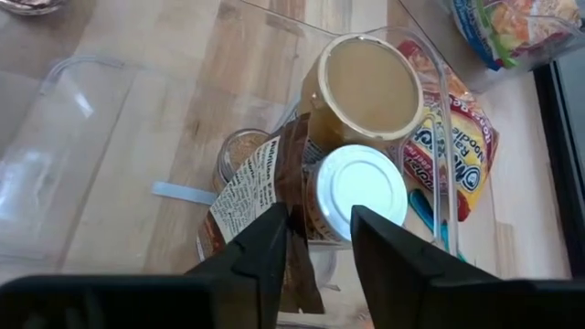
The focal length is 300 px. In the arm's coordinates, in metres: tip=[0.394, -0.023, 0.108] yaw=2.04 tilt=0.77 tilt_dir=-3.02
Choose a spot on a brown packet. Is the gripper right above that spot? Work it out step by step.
Brown packet: at (291, 174)
Going straight down, the gripper lands at: (304, 223)
Error right in the picture: about -0.010 m
Error up in the picture: about 0.016 m
Picture right, in the arm's axes = (cos(yaw), sin(yaw)) = (cos(2.04), sin(2.04)) = (-0.452, 0.892)
Picture up, in the arm's axes = (-sin(yaw), cos(yaw)) = (-0.892, -0.452)
Move = error right * picture right + error up * picture up = -0.010 * (-0.452, 0.892) + 0.016 * (-0.892, -0.452) = (-0.010, -0.016) m
Target = tip + move = (0.394, -0.023) + (-0.010, -0.016) = (0.384, -0.039) m
Distance to move = sqrt((-0.010)^2 + (-0.016)^2) = 0.019 m
Lined up (within 0.02 m)? 0.019 < 0.02, so yes
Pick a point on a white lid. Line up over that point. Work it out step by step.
White lid: at (361, 190)
Going straight down, the gripper lands at: (304, 223)
Error right in the picture: about 0.024 m
Error up in the picture: about 0.014 m
Picture right, in the arm's axes = (cos(yaw), sin(yaw)) = (cos(2.04), sin(2.04)) = (-0.452, 0.892)
Picture up, in the arm's axes = (-sin(yaw), cos(yaw)) = (-0.892, -0.452)
Move = error right * picture right + error up * picture up = 0.024 * (-0.452, 0.892) + 0.014 * (-0.892, -0.452) = (-0.023, 0.015) m
Target = tip + move = (0.394, -0.023) + (-0.023, 0.015) = (0.371, -0.008) m
Distance to move = sqrt((-0.023)^2 + 0.015^2) = 0.027 m
Lined up before moving (within 0.02 m)? 0.027 >= 0.02, so no
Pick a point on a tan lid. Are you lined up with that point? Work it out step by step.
Tan lid: at (364, 84)
Going straight down, the gripper lands at: (304, 223)
Error right in the picture: about 0.027 m
Error up in the picture: about 0.066 m
Picture right, in the arm's axes = (cos(yaw), sin(yaw)) = (cos(2.04), sin(2.04)) = (-0.452, 0.892)
Picture up, in the arm's axes = (-sin(yaw), cos(yaw)) = (-0.892, -0.452)
Move = error right * picture right + error up * picture up = 0.027 * (-0.452, 0.892) + 0.066 * (-0.892, -0.452) = (-0.071, -0.006) m
Target = tip + move = (0.394, -0.023) + (-0.071, -0.006) = (0.323, -0.029) m
Distance to move = sqrt((-0.071)^2 + (-0.006)^2) = 0.071 m
Lined up (within 0.02 m)? 0.071 >= 0.02, so no
